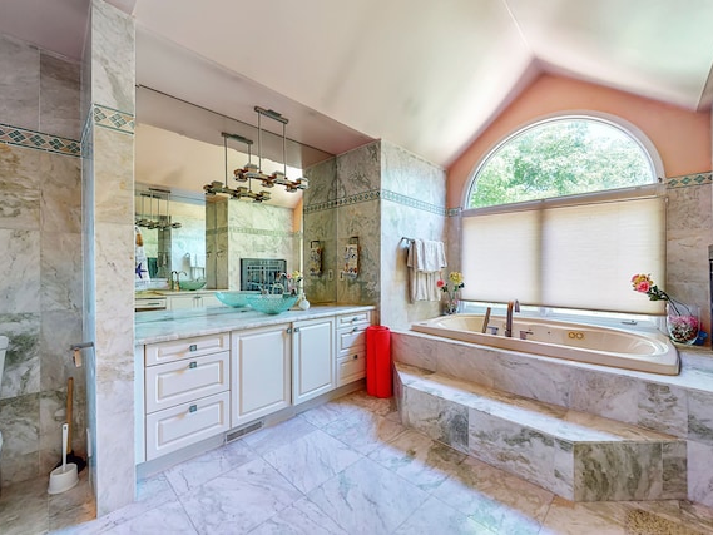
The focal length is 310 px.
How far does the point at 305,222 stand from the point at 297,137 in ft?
2.89

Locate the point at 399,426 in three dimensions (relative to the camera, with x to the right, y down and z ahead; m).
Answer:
(0.32, 1.18, 2.27)

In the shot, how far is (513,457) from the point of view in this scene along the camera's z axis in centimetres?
176

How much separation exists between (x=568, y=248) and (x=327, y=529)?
309cm

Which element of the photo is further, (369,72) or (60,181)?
(369,72)

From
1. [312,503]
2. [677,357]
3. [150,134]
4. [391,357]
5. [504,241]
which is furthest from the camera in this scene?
[504,241]

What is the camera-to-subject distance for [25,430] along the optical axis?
1.72 metres

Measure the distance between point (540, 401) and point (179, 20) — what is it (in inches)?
123

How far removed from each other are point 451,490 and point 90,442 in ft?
6.40

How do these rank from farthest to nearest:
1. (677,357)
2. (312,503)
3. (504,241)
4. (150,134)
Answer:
(504,241) → (150,134) → (677,357) → (312,503)

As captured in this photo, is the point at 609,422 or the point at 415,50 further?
the point at 415,50

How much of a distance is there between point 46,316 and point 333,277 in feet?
7.39

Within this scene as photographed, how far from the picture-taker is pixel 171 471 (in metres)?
1.79

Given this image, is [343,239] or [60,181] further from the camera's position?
[343,239]

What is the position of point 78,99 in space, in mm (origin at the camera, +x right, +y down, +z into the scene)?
(-1699, -1026, 1876)

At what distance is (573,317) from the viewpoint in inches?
120

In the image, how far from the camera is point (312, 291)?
11.4ft

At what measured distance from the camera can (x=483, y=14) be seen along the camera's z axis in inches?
88.9

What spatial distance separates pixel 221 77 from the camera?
206cm

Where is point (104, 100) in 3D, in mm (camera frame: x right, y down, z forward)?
(-1219, -807, 1486)

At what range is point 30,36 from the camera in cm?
167

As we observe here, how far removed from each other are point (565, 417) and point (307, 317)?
1.83m

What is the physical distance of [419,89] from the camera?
105 inches
